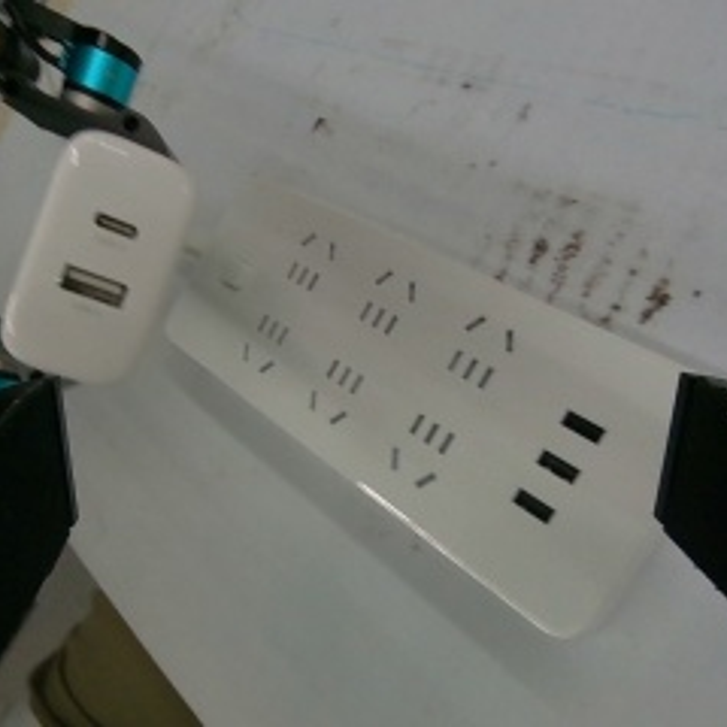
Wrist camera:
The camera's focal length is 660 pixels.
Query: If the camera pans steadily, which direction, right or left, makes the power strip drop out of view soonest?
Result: left
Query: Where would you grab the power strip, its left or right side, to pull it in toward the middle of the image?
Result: left
